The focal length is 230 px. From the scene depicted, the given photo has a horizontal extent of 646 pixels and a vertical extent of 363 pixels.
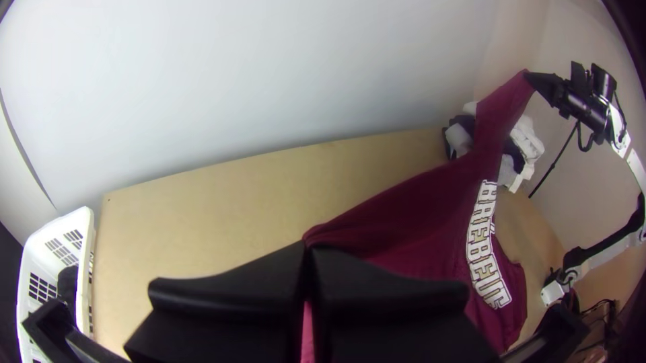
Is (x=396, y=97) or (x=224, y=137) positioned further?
(x=396, y=97)

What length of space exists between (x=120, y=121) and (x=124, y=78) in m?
0.114

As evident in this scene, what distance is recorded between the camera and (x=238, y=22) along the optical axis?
392 mm

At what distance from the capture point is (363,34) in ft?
1.673

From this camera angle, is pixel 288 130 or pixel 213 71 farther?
pixel 288 130

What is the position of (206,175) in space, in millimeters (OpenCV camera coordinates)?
(-227, -23, 491)

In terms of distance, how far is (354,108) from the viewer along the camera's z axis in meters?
0.686

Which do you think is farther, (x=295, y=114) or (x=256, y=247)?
(x=295, y=114)

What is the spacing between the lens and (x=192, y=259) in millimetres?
351

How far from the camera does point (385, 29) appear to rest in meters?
0.515

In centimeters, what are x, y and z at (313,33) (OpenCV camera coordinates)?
(1.6, -36.6, 46.9)

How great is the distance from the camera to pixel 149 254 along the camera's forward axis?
0.342m

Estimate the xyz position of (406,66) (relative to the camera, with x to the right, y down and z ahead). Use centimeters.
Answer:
(32.5, -38.8, 63.3)

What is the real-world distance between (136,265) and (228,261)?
18.3 centimetres

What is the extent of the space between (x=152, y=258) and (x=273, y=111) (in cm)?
45.8

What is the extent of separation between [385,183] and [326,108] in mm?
285

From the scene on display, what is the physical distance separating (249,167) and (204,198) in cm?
12.9

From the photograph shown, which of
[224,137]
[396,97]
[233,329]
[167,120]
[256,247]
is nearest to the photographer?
[233,329]

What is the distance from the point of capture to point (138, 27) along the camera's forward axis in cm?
30.1

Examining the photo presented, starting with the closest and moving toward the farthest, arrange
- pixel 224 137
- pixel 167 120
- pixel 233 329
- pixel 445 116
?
pixel 233 329 < pixel 167 120 < pixel 224 137 < pixel 445 116

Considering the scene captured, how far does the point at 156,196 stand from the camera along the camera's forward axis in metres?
0.434

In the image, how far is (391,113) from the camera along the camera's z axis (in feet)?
2.484

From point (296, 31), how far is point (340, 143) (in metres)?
0.315
